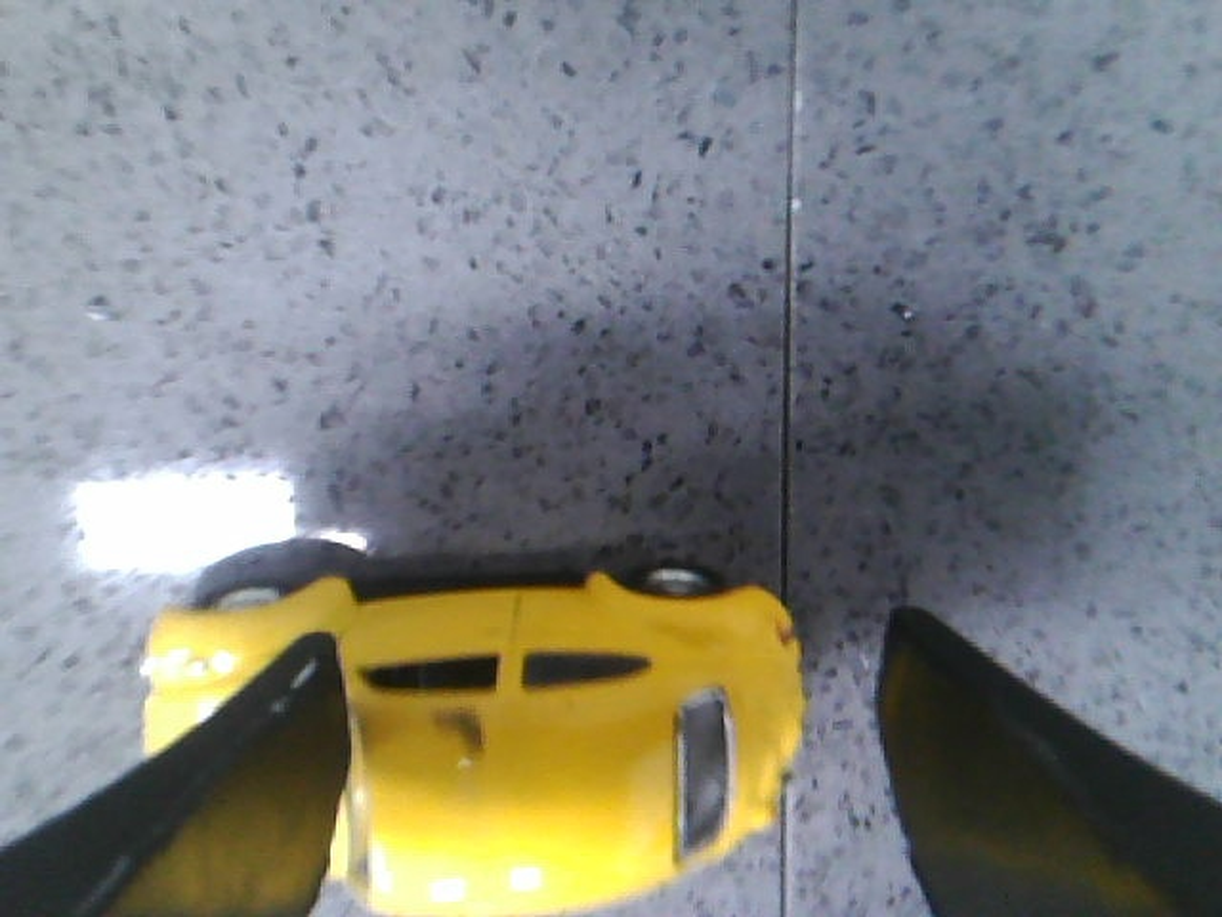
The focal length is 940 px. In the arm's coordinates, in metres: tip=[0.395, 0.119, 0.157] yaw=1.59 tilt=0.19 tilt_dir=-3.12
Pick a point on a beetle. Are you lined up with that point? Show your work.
Beetle: pixel (556, 755)
Spot straight below the gripper: (628, 652)
Error right in the picture ≈ -0.010 m
Error up in the picture ≈ -0.008 m
Picture right, in the arm's axes = (cos(yaw), sin(yaw)) = (cos(1.59), sin(1.59)) = (-0.019, 1.000)
Picture up, in the arm's axes = (-sin(yaw), cos(yaw)) = (-1.000, -0.019)
Move = error right × picture right + error up × picture up = -0.010 × (-0.019, 1.000) + (-0.008) × (-1.000, -0.019) = (0.008, -0.010) m
Goal = tip + move = (0.395, 0.119) + (0.008, -0.010) = (0.403, 0.109) m
Distance to move = √(0.008² + (-0.010)²) = 0.013 m
Lined up (within 0.02 m)? 0.013 < 0.02, so yes
